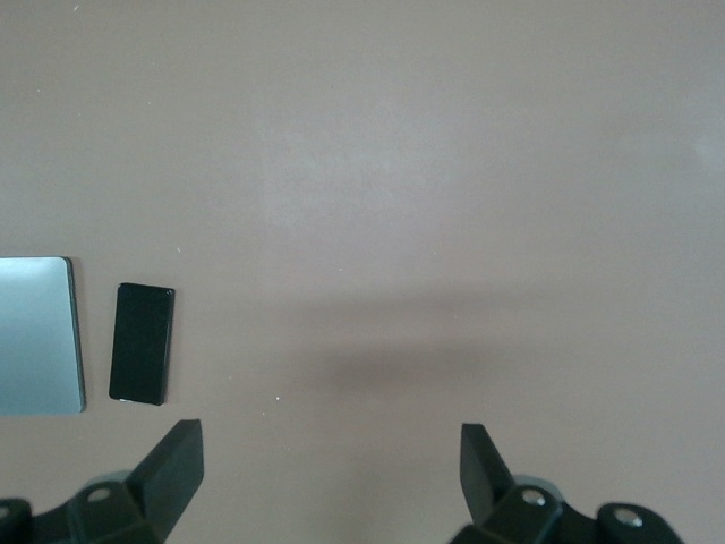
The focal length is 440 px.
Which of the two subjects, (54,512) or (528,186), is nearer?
(54,512)

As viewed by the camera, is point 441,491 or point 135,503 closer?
point 135,503

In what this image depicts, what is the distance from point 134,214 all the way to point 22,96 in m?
0.200

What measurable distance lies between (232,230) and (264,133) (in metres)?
0.129

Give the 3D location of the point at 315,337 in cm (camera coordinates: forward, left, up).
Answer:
(57.5, 6.5, -8.3)

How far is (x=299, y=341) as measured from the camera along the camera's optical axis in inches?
22.69

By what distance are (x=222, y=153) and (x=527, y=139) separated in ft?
1.254

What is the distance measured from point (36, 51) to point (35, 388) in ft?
1.421

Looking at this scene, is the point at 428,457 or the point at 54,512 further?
the point at 428,457

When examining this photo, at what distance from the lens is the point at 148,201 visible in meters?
0.560

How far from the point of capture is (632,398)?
1.892 feet

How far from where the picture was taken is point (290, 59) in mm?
538

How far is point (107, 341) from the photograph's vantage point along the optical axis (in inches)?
22.93

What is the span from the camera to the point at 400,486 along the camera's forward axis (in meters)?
0.596

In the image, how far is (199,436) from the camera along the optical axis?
157 millimetres

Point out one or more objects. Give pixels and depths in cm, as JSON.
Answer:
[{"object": "black phone", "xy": [143, 342], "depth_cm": 56.9}]

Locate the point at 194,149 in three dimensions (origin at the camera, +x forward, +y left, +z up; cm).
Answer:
(55.2, 21.6, 15.8)

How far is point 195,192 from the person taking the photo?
55.8 centimetres
